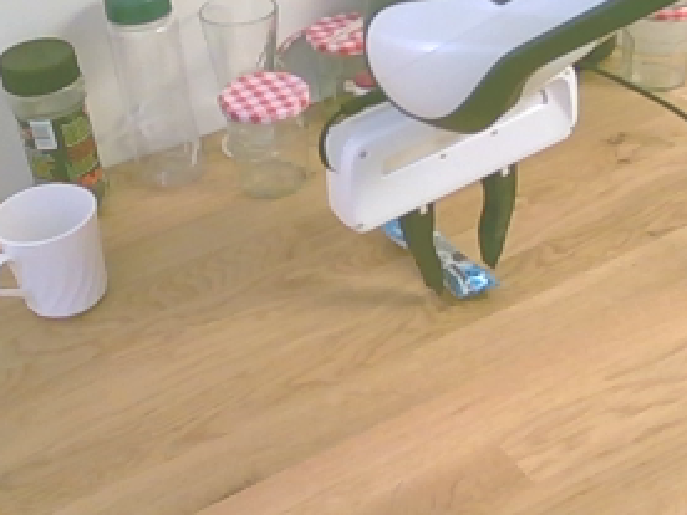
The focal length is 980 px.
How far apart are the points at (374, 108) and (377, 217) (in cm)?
7.8
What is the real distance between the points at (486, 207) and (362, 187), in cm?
14.5
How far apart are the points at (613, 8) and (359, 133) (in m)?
0.25
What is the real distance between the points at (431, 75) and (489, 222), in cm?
30.0
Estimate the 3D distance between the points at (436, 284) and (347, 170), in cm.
15.2
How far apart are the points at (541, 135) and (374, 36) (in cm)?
25.2
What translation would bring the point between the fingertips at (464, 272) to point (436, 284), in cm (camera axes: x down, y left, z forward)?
0.9, 2.5, -2.6
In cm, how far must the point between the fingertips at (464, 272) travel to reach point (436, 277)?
3.9
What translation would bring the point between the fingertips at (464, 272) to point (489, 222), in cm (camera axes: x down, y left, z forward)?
-4.0, -1.8, -1.1
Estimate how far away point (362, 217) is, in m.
0.67
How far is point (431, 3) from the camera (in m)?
0.47
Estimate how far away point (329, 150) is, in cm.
64.7
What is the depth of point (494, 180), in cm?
73.3
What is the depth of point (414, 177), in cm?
67.6
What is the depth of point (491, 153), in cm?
70.1
